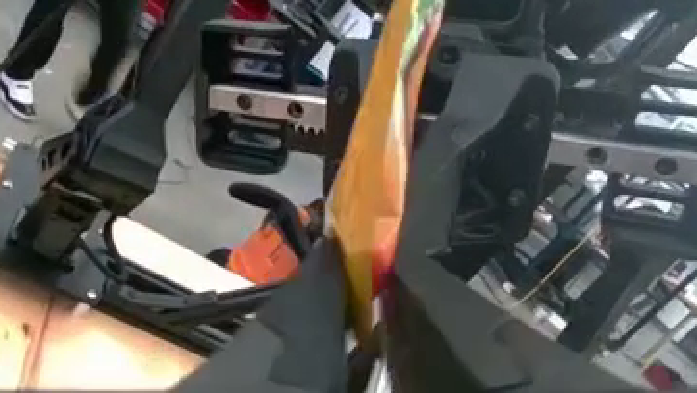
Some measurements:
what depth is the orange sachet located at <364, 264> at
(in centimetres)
9.5 centimetres
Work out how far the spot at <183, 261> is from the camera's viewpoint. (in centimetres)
76.1 centimetres
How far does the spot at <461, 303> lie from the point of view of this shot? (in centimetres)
8.0 centimetres
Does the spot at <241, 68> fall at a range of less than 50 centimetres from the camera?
yep
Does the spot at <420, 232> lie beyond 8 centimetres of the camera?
yep
